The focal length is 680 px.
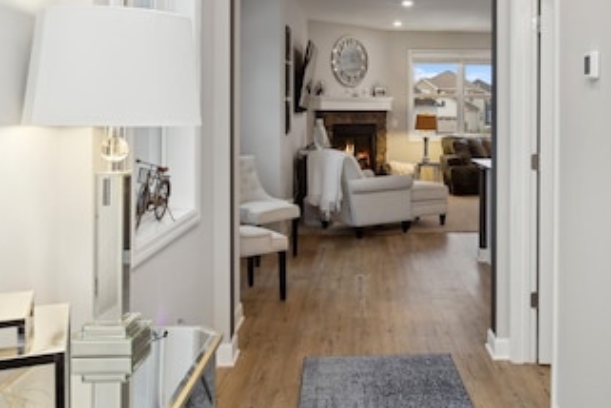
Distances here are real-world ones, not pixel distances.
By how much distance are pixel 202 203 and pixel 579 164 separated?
1.85 m

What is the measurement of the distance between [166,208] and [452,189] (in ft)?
25.0

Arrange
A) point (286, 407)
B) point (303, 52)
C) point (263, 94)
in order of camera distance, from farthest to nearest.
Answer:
point (303, 52)
point (263, 94)
point (286, 407)

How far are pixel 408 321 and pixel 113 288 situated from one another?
2953 millimetres

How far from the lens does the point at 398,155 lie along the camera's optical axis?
34.3 feet

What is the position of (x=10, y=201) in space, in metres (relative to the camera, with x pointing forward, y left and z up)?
(1.64, 0.64, 0.02)

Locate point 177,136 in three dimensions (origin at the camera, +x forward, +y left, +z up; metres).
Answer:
(3.30, 0.58, 0.33)

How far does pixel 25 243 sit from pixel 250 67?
206 inches

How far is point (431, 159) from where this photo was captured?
10.6 m

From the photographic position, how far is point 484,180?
5.96 m

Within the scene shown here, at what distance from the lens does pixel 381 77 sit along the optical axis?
10130 millimetres

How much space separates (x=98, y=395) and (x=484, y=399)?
2173 mm

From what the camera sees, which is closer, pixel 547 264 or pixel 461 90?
pixel 547 264

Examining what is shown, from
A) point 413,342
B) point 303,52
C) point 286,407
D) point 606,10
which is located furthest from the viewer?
point 303,52

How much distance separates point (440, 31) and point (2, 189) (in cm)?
938

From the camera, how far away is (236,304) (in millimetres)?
4084

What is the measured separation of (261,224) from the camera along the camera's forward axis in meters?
5.55

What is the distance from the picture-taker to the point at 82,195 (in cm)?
185

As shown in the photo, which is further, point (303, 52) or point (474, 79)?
point (474, 79)

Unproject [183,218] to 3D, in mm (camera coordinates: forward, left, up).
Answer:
(3135, 518, -51)

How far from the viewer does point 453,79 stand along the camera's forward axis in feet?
34.1

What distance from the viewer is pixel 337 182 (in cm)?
714

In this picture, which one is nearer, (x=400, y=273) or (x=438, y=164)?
(x=400, y=273)
